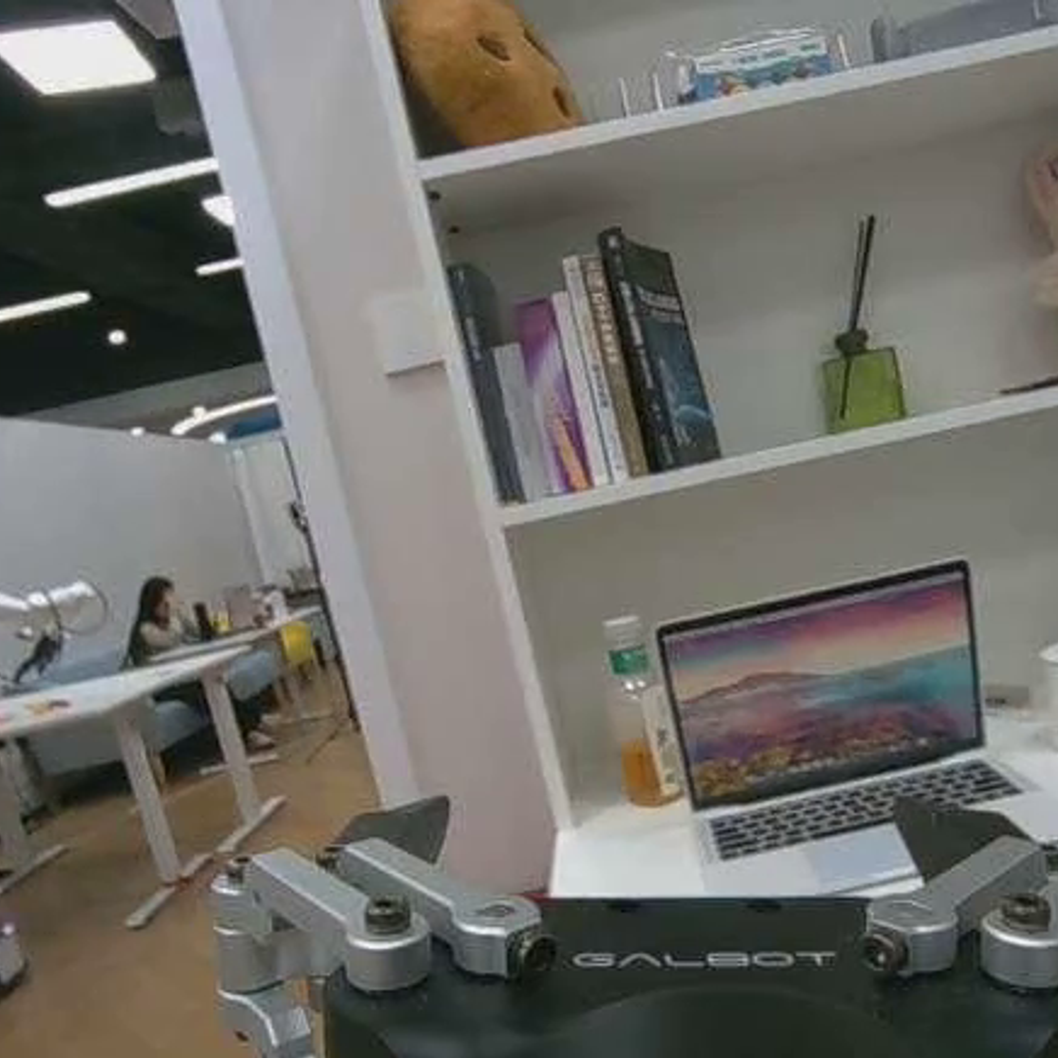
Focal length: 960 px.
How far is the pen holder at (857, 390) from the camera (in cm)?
112.0
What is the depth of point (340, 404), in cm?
116.4
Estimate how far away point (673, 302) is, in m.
1.110
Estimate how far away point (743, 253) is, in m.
1.144
